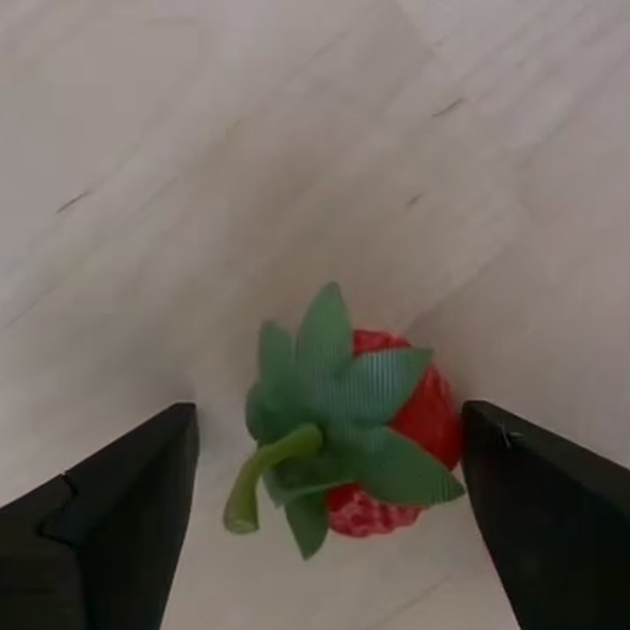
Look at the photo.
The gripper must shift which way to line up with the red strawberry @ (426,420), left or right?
right

